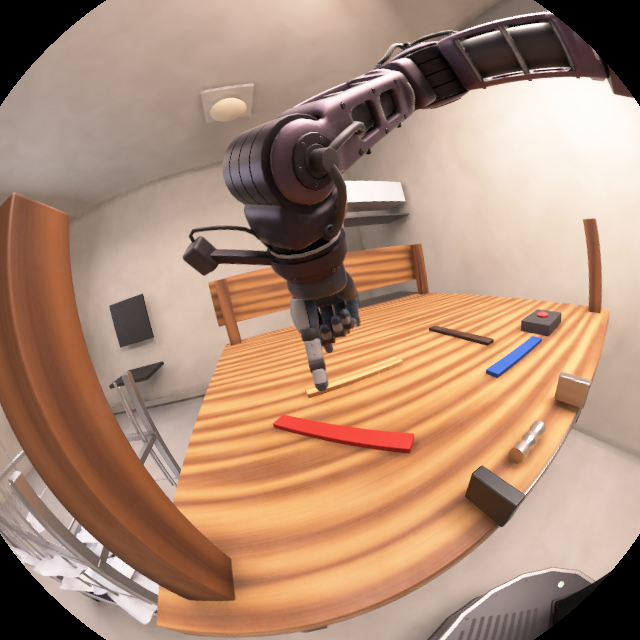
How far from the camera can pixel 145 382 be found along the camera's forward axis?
2.092 metres

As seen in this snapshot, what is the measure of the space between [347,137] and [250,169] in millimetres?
61

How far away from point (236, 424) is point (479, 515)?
0.391 meters

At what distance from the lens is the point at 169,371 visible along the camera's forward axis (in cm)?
217.6

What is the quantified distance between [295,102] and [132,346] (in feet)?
9.598

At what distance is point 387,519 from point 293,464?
14.4 cm

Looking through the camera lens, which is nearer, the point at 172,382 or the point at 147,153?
the point at 147,153

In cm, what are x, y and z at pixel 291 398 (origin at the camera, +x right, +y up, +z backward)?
(-5.7, -15.7, -44.3)

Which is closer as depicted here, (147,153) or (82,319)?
(147,153)

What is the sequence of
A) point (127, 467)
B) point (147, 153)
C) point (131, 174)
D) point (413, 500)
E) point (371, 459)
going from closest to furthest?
1. point (127, 467)
2. point (413, 500)
3. point (371, 459)
4. point (147, 153)
5. point (131, 174)

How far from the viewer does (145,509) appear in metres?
0.074

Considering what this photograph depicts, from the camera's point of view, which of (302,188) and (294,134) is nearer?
(294,134)

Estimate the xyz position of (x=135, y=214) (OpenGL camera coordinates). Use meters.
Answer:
(-2.058, 1.177, -1.820)

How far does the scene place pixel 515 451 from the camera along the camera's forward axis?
157 mm

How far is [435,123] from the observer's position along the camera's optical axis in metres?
1.078

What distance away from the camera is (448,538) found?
11.3 centimetres

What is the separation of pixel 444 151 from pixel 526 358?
1.546 meters

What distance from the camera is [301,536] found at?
0.153m

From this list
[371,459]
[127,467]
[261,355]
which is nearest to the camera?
[127,467]

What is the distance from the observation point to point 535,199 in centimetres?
71.2

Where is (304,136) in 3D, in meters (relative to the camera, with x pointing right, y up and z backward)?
(-0.008, 0.098, -0.097)

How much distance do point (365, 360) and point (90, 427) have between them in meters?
0.540

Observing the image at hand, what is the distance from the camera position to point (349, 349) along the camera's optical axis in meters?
0.655
